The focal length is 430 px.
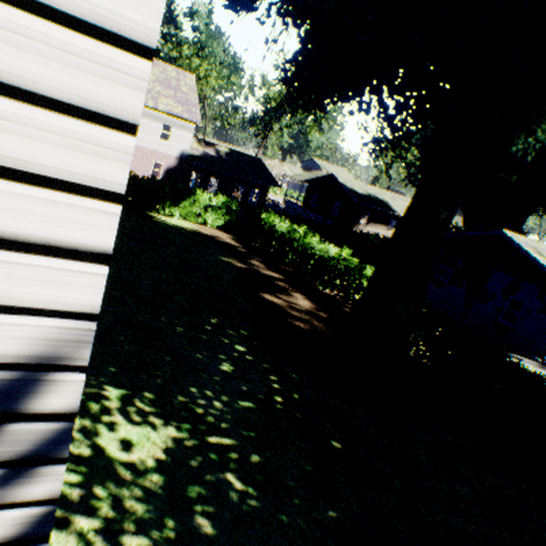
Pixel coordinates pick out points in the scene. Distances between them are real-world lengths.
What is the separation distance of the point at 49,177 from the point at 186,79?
4789 cm

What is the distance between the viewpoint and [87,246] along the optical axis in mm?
1077

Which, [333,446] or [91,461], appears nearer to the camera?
[91,461]

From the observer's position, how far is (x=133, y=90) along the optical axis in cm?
101

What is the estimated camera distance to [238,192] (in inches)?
1832

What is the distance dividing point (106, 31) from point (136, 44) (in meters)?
0.07

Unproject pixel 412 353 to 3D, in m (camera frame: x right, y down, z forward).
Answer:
(5.15, 3.12, 16.81)

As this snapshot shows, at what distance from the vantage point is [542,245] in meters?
28.7

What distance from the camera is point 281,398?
11111 millimetres

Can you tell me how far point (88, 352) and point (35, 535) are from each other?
70 cm

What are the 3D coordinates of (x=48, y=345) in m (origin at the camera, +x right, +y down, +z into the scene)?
(-0.61, 0.20, 1.11)

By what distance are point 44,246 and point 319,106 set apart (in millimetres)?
20460

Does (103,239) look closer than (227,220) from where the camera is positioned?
Yes

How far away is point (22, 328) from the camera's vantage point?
1.06 m

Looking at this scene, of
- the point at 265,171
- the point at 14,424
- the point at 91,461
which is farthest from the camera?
the point at 265,171

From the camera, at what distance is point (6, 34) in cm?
86

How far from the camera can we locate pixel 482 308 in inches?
1072

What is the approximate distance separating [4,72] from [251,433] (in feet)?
30.1

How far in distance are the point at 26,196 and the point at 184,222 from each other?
3024 cm

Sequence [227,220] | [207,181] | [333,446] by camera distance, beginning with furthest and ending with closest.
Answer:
[207,181]
[227,220]
[333,446]

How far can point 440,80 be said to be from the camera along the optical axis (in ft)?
24.7

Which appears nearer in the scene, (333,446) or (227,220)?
(333,446)

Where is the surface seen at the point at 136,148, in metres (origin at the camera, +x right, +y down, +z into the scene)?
(-12.76, -11.30, 39.92)
